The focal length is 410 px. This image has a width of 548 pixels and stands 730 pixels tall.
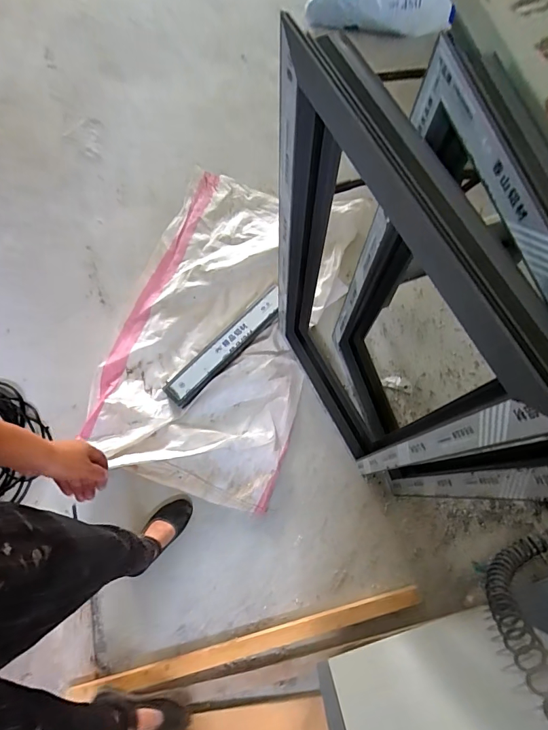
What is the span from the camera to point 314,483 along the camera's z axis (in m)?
1.207

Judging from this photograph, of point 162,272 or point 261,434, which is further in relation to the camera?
point 162,272

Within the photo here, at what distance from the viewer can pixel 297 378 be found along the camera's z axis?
131.3cm

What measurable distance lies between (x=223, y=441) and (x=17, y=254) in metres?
0.966

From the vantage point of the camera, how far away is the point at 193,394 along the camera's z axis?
1.271 m

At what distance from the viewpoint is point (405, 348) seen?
1361mm

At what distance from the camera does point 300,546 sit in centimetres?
116.2

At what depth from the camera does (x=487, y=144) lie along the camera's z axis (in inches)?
18.22

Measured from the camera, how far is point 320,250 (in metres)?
0.931

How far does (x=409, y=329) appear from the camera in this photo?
136.2cm

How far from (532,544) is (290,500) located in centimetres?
69.1

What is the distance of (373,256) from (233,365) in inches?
23.19

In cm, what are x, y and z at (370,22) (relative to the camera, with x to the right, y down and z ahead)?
(36.4, -127.5, 162.8)

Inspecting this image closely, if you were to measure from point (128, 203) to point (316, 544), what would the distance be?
131.1 cm

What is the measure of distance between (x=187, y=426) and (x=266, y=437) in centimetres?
24.8

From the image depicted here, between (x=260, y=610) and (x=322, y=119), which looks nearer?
(x=322, y=119)

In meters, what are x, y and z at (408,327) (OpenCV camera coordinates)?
(0.447, -0.119, 1.363)

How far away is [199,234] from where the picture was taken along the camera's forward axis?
1431 mm

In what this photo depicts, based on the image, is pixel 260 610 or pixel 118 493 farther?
pixel 118 493

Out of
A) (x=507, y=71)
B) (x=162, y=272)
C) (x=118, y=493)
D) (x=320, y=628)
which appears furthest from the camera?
(x=162, y=272)

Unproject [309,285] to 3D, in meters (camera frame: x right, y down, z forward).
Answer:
(0.094, -0.201, 1.075)

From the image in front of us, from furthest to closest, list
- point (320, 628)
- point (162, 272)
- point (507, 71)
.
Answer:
point (162, 272) > point (320, 628) > point (507, 71)

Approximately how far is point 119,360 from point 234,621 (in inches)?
33.65
